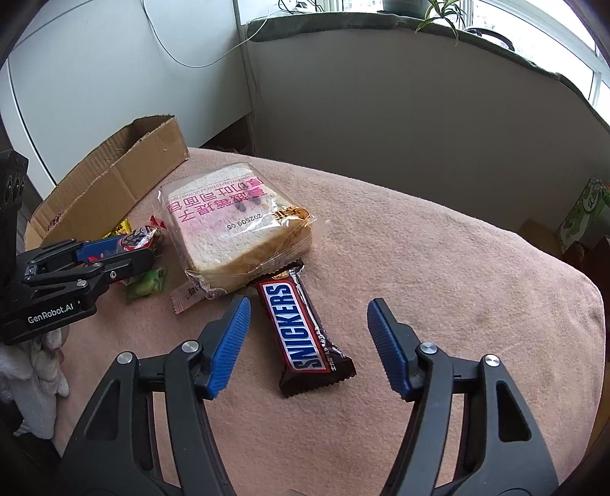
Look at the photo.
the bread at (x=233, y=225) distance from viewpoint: 5.5 inches
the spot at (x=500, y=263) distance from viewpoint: 5.8 inches
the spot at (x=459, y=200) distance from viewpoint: 23.2 inches
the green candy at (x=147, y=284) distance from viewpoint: 6.1 inches
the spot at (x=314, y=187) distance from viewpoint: 8.4 inches
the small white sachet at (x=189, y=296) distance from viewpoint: 5.9 inches
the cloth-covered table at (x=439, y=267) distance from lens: 6.0 inches
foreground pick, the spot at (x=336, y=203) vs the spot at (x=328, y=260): the spot at (x=328, y=260)
